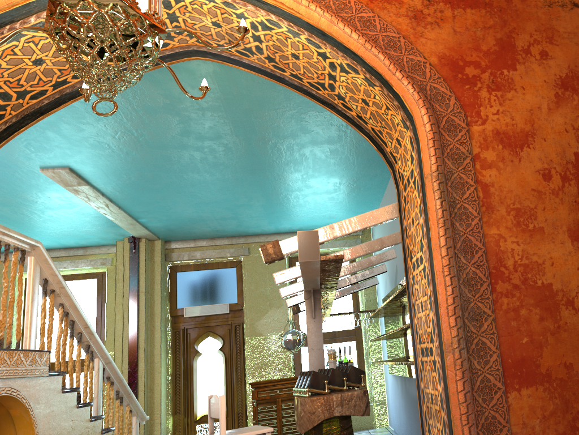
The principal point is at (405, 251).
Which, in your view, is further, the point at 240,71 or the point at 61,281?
the point at 61,281

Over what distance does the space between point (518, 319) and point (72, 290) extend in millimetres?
10258

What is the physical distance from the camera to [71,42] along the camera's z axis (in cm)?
208

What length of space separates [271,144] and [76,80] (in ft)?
8.63

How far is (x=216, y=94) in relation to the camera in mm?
5154

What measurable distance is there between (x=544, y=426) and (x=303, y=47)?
3340 mm

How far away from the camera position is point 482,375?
3.09 m

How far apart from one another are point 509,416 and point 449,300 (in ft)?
2.74

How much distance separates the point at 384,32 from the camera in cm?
352

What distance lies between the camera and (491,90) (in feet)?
11.8

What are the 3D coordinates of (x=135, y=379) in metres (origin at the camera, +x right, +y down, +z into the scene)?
(-5.12, 2.43, 9.21)

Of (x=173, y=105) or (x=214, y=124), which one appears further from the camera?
(x=214, y=124)

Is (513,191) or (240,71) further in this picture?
(240,71)

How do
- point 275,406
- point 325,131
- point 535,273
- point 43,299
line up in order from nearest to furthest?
point 535,273
point 43,299
point 325,131
point 275,406

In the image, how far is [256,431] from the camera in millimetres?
4623

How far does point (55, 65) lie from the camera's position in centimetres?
374

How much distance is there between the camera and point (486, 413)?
3.04 m

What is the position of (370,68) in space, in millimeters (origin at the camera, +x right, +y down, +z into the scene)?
(-287, -1355, 3567)

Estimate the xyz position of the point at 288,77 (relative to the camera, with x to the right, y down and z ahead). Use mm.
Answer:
(-1086, -1573, 4357)

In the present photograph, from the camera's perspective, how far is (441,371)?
3251 mm

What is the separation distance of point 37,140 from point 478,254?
5.56 metres

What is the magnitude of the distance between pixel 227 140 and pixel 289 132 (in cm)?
81

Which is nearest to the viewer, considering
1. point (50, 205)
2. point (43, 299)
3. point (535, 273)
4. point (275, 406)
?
point (535, 273)
